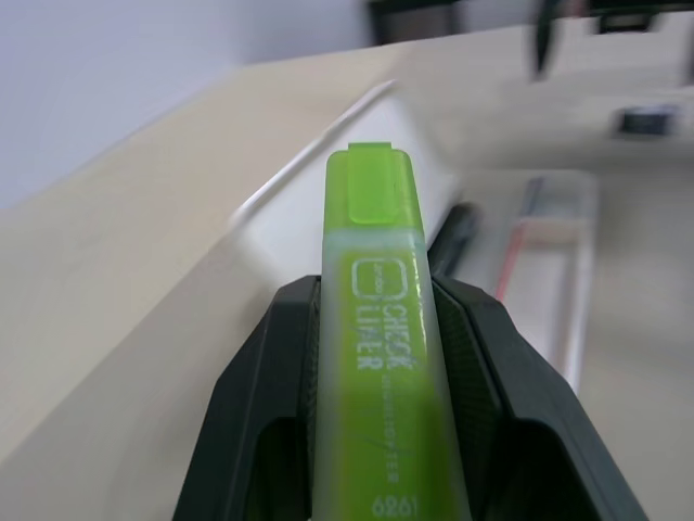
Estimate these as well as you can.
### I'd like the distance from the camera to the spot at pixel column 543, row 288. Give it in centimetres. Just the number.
24.6

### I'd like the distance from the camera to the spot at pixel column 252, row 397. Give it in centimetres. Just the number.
6.0

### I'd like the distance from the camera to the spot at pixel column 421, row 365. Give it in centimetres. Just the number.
7.3

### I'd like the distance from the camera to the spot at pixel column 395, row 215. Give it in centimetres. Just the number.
10.0

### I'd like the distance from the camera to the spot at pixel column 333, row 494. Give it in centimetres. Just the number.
6.4

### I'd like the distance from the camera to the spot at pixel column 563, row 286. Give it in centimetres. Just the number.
24.3

